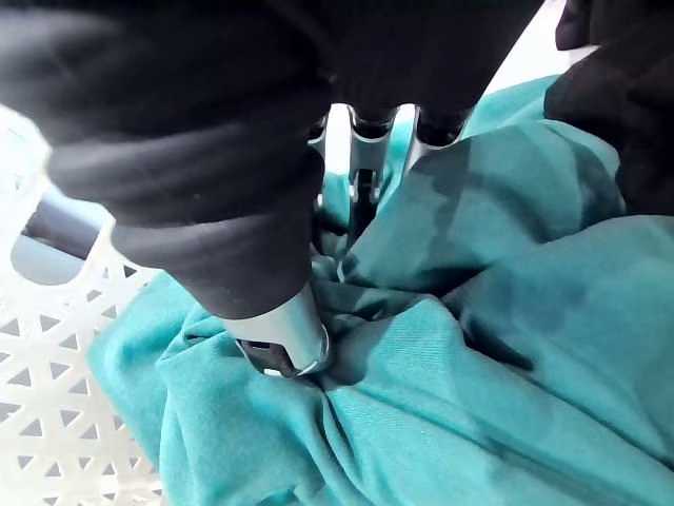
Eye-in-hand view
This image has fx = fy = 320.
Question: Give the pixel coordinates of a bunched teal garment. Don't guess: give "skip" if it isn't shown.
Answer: x=504, y=317

